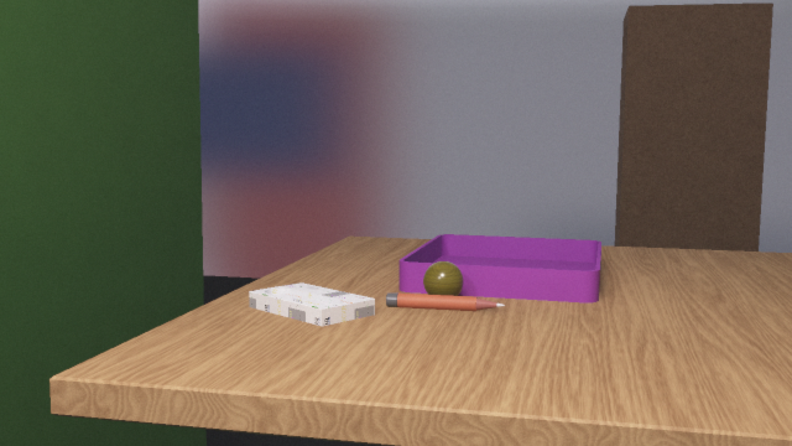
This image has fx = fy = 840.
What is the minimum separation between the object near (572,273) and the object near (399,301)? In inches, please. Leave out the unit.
2.6
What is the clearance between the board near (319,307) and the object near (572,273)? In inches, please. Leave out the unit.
4.1
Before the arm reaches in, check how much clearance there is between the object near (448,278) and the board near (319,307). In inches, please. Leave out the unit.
3.1
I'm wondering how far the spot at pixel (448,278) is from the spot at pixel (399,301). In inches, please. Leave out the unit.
2.3
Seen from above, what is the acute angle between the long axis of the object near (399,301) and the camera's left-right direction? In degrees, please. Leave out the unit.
11
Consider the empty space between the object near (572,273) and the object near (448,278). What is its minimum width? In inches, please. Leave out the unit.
0.5
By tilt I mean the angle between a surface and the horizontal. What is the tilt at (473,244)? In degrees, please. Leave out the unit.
90
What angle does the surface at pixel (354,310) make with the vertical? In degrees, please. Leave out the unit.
1
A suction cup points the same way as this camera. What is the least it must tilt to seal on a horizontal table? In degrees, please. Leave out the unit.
83
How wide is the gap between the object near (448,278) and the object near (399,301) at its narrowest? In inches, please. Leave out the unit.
0.6
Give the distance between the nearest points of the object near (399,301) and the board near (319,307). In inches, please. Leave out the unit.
1.2
